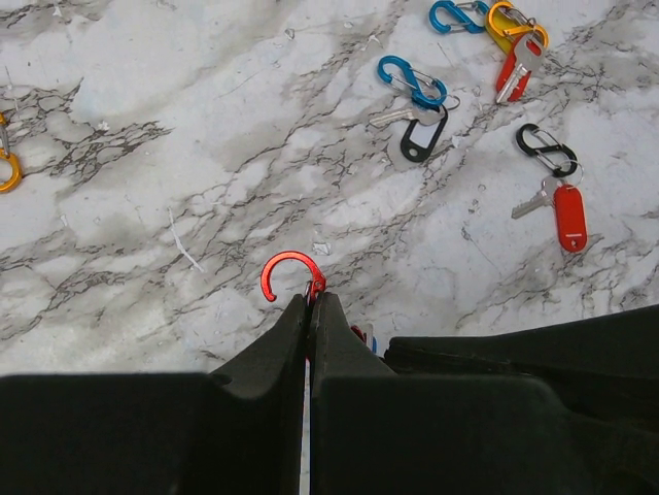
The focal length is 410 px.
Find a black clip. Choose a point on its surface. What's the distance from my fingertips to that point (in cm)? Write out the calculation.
Where the fingertips would meet: at (313, 303), depth ≈ 14.9 cm
Black clip: at (541, 152), depth ≈ 28.6 cm
Ahead = object depth − fingertip depth = 28.6 − 14.9 = 13.7 cm
Right of the fingertips ≈ 15.5 cm
Down from the fingertips ≈ -9.0 cm
Total distance = √(ahead² + right² + down²) = √(13.7² + 15.5² + (-9.0)²) = 22.6 cm
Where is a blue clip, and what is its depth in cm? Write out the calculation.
Location: (419, 98)
Edge pixels: (379, 63), (443, 101)
Apparent size = √((443 − 379)² + (101 − 63)²) = 74 px
Real size ≈ 5.0 cm
Depth = focal length × real size / apparent size = 410 × 5.0 / 74 = 27.7 cm
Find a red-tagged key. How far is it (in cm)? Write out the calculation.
Location: (570, 213)
Edge pixels: (567, 185), (574, 252)
Apparent size = √((574 − 567)² + (252 − 185)²) = 67 px
Real size ≈ 4.8 cm
Depth = focal length × real size / apparent size = 410 × 4.8 / 67 = 29.4 cm
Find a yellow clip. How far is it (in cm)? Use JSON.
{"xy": [507, 23], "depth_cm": 29.4}
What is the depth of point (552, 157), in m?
0.29
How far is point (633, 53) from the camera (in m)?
0.32
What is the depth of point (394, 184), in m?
0.27
